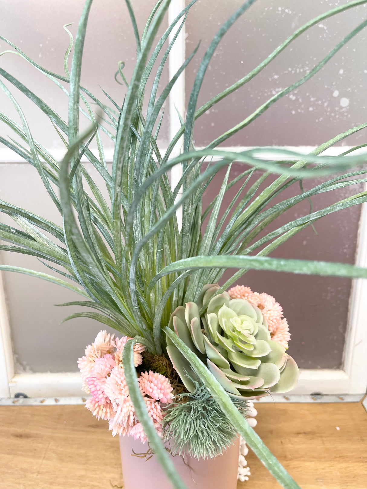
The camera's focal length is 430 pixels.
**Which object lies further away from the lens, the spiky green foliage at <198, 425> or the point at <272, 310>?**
point at <272, 310>

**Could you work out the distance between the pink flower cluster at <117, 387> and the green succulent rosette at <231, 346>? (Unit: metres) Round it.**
0.10

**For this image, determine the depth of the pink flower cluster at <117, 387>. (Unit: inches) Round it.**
14

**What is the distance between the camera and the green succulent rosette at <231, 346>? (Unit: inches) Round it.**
15

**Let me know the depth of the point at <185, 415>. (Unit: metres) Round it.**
0.36

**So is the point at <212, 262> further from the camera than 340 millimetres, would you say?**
no

